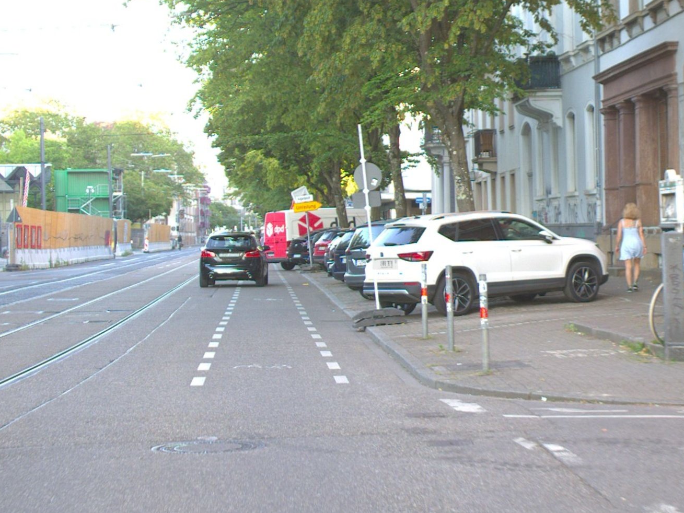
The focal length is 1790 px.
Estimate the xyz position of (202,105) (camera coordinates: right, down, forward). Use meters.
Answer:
(-5.39, -5.81, 69.50)

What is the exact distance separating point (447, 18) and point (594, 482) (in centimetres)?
1824

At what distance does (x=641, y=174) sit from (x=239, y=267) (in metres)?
13.7

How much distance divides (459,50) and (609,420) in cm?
1819

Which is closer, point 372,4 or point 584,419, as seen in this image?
point 584,419

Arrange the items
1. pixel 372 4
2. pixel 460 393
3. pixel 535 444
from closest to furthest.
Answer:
1. pixel 535 444
2. pixel 460 393
3. pixel 372 4

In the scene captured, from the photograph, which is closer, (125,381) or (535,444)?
(535,444)

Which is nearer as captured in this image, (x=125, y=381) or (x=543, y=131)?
(x=125, y=381)

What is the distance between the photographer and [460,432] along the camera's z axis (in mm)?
12850

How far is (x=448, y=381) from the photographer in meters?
16.6

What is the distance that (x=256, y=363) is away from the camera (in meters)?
20.2

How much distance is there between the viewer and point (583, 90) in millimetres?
46962

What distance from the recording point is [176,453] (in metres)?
12.2

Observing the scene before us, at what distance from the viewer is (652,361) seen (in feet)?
58.5

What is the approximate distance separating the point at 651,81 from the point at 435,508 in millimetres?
30058

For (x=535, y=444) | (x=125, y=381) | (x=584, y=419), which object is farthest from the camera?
(x=125, y=381)

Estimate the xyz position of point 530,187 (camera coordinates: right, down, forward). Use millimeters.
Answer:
(6140, -2227, 58103)

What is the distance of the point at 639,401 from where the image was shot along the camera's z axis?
1464 cm

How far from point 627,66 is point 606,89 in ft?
7.96

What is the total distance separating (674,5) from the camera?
35948 millimetres

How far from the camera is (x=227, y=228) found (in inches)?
1947

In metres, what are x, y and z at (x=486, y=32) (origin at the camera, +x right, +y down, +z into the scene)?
(2.48, -3.83, 30.69)

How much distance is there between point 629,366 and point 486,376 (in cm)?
150
